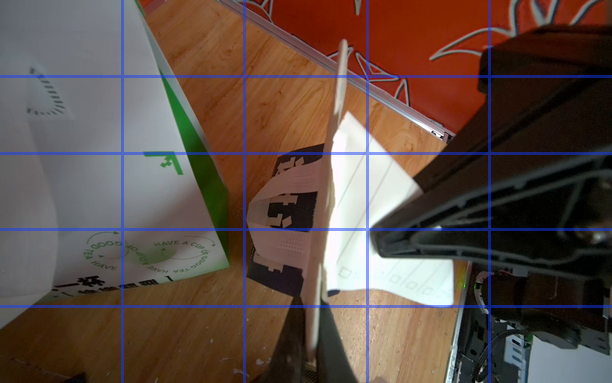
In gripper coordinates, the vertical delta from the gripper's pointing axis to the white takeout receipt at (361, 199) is 46 millimeters up.
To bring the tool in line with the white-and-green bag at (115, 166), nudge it left.
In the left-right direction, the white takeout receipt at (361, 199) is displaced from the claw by 20 millimeters to the right.
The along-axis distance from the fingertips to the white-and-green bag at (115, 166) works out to 63 millimeters.
